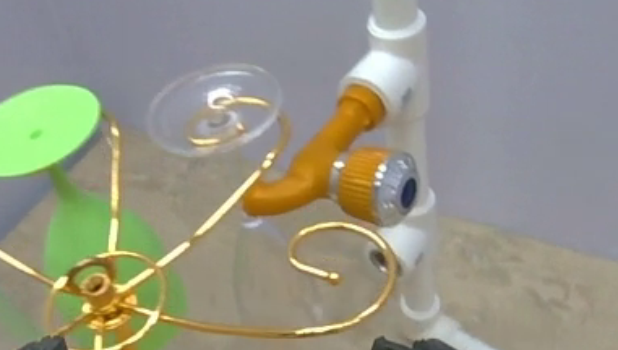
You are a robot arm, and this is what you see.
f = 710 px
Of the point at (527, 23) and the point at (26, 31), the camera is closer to the point at (527, 23).
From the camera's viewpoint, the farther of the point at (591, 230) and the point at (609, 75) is the point at (591, 230).
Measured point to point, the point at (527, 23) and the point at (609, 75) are 7 cm apart.
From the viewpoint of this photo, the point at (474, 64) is 61 cm away.
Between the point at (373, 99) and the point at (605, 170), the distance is 30 cm.
